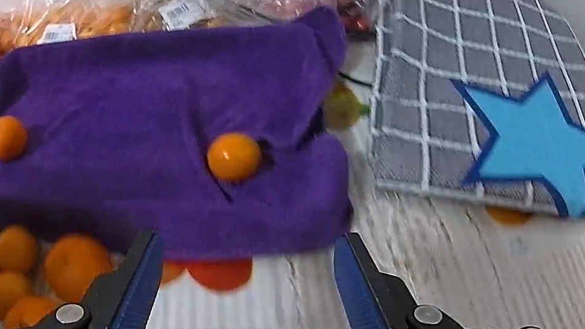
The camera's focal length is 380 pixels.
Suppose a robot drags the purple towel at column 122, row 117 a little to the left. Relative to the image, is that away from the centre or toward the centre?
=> away from the centre
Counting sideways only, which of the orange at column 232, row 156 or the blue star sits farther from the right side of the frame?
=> the orange
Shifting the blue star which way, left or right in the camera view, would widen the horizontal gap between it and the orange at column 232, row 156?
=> right
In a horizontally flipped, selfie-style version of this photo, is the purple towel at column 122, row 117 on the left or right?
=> right
